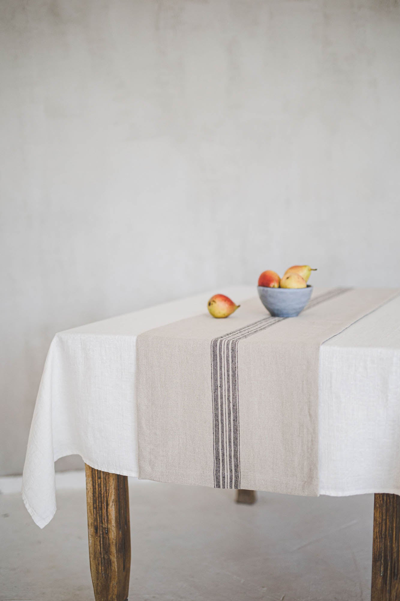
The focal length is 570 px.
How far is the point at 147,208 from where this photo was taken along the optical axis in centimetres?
290

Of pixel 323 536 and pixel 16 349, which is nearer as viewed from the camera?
pixel 323 536

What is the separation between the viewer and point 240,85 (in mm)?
2826

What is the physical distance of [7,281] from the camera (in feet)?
9.46

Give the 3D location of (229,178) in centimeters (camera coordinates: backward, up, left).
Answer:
(-288, 62, -15)

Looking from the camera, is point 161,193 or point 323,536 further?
point 161,193

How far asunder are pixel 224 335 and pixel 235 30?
1942 millimetres

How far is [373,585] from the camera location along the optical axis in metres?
1.40

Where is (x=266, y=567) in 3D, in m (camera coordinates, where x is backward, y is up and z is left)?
(-2.07, -0.97, -0.24)

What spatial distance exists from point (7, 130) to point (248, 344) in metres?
2.05

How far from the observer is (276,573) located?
6.64ft

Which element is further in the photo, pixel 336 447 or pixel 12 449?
pixel 12 449

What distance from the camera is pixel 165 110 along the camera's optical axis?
112 inches

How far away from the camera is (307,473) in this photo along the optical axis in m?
1.32

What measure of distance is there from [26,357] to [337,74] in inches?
82.3

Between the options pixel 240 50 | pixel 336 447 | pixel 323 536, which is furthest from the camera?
pixel 240 50

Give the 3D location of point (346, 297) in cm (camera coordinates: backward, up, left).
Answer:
(-215, 1, -55)

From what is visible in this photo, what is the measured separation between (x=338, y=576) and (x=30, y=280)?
1.94 metres

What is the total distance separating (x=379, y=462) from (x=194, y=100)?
2.12 metres

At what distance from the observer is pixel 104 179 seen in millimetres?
2871

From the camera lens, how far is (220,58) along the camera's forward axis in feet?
9.25

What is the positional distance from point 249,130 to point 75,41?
96cm

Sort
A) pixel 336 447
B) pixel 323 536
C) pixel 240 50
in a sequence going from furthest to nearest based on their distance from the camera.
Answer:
1. pixel 240 50
2. pixel 323 536
3. pixel 336 447
